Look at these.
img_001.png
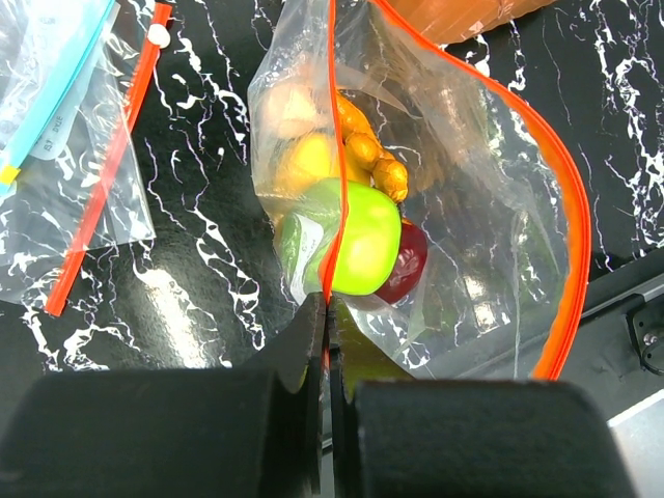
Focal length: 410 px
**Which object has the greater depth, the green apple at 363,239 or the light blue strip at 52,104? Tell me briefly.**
The light blue strip, it's more distant.

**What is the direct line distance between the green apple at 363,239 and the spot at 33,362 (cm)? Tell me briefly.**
approx 29.4 cm

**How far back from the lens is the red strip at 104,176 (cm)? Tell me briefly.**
Looks like 32.7 cm.

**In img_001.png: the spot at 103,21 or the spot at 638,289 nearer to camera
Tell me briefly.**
The spot at 103,21 is closer to the camera.

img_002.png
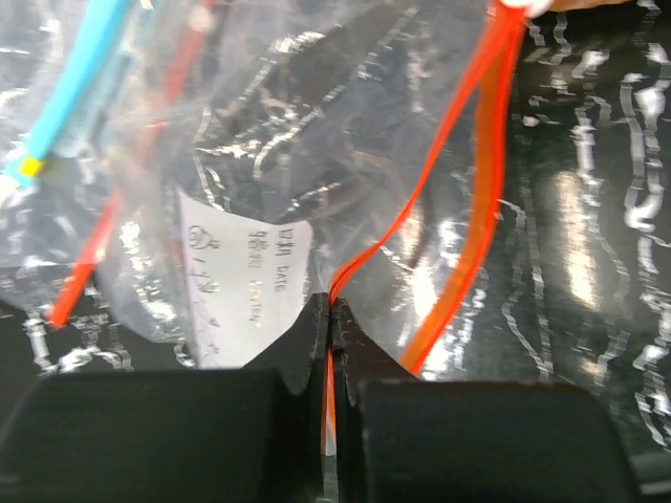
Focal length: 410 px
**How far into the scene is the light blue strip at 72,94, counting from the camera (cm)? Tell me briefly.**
Depth: 26.4 cm.

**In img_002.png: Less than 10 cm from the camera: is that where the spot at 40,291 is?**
Nope

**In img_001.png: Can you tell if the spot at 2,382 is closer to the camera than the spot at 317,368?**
Nope

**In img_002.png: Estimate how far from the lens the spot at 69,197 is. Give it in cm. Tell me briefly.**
28.9 cm or so.

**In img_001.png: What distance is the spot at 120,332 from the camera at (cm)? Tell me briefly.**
33.9 cm or so.

